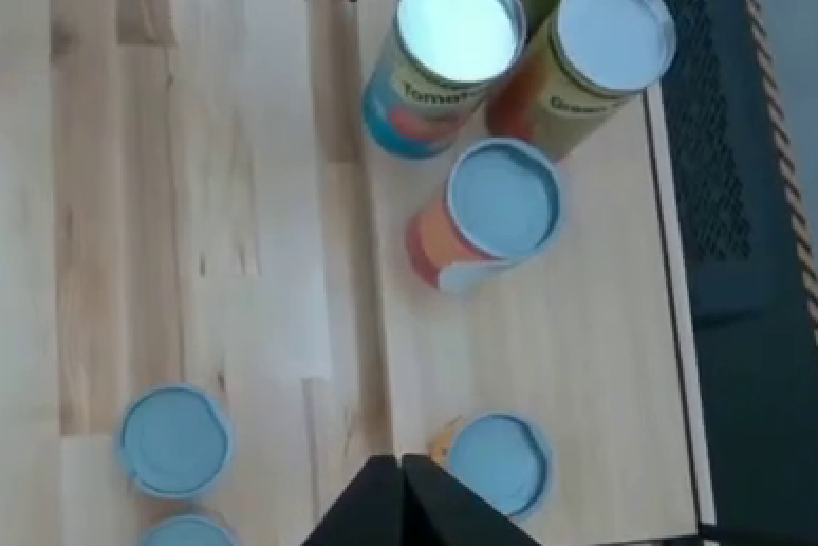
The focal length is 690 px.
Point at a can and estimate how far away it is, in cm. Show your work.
Position in the image: (457, 30)
Edge pixels: (386, 46), (488, 84)
Span in the image = √((488 − 386)² + (84 − 46)²) = 109 px
Actual span ≈ 5.8 cm
Depth = focal length × actual span / span in the image = 690 × 5.8 / 109 = 36.7 cm
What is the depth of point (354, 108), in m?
0.48
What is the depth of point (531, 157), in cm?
36.4
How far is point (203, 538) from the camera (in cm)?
41.5
